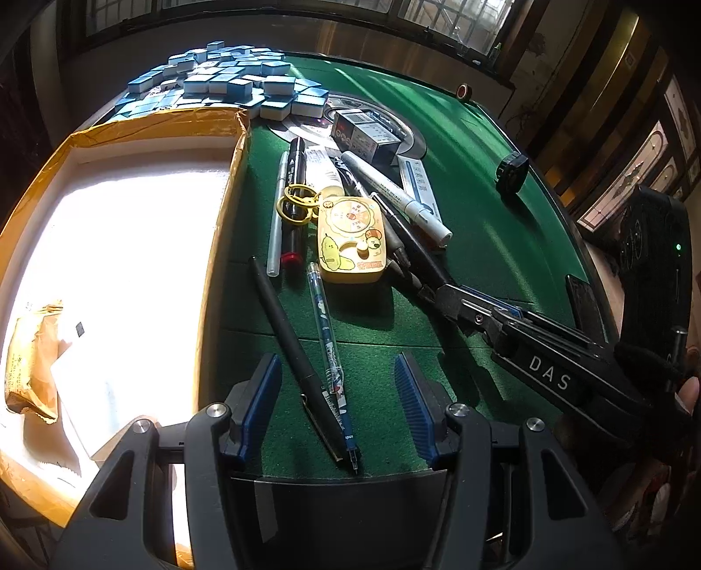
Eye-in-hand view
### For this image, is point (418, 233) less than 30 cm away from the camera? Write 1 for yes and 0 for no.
1

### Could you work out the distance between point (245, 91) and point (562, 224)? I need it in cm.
55.1 cm

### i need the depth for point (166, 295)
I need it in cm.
14.6 cm

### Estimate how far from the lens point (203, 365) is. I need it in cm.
10.0 cm

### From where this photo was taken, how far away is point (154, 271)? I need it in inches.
5.9 in

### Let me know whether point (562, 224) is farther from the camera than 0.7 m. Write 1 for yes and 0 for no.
0

